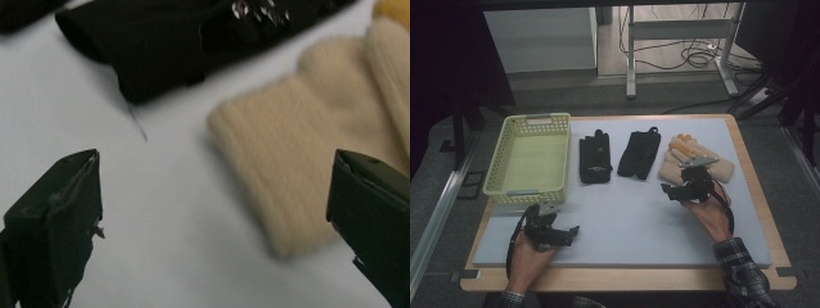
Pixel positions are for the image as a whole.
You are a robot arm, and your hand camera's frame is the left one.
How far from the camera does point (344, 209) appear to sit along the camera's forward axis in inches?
3.49

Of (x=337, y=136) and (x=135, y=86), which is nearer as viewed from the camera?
(x=337, y=136)

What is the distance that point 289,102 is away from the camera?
159 millimetres

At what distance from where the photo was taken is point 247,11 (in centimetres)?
19.6

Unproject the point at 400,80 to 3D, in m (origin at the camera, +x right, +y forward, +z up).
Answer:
(0.087, 0.152, 0.033)

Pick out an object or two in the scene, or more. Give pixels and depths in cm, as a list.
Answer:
- black glove (199, 27): 18.2 cm
- cream glove (322, 158): 14.5 cm

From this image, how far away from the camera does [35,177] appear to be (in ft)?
0.514

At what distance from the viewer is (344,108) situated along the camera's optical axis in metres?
0.157

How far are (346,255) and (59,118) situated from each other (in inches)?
6.09

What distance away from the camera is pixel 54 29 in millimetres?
211

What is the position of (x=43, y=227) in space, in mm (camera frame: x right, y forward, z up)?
(-30, 61, -14)

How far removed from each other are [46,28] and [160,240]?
6.37 inches

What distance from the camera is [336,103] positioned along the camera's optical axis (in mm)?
158

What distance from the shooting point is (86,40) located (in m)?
0.199

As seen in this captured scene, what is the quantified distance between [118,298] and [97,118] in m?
0.092

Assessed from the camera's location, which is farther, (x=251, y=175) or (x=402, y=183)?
(x=251, y=175)

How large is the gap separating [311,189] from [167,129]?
0.254ft

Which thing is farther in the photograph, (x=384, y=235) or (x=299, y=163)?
(x=299, y=163)
